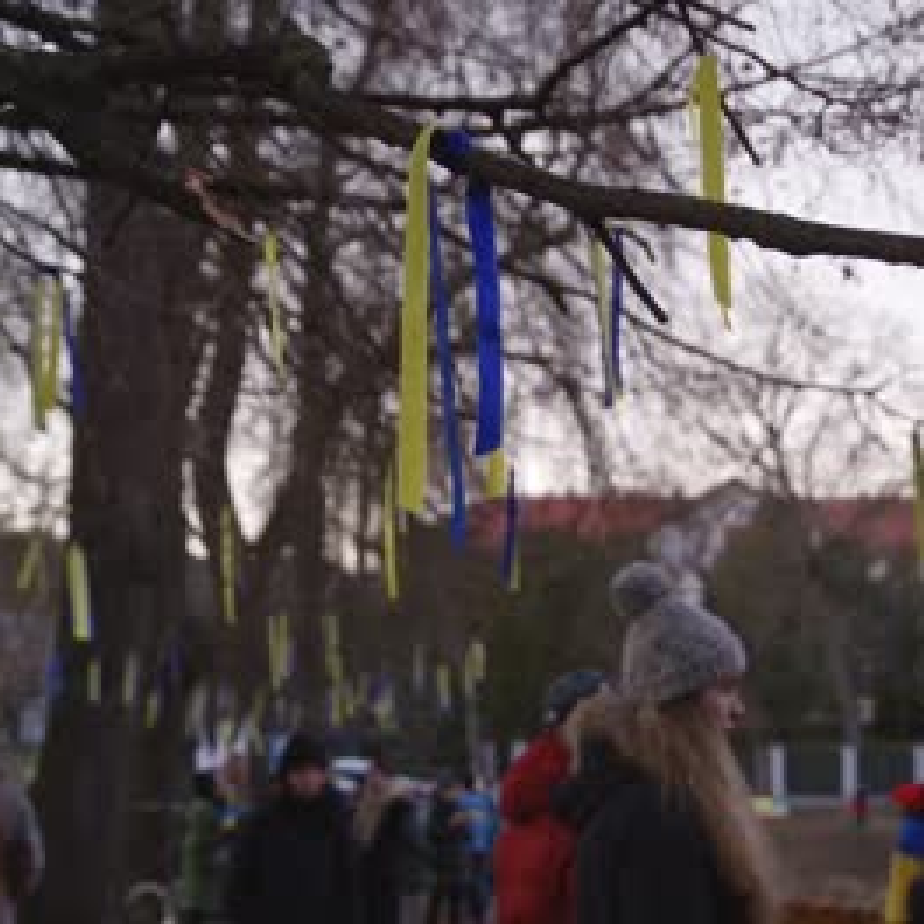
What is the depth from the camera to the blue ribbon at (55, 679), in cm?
1257.0
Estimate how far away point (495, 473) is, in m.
5.164
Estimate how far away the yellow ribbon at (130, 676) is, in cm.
1215.2
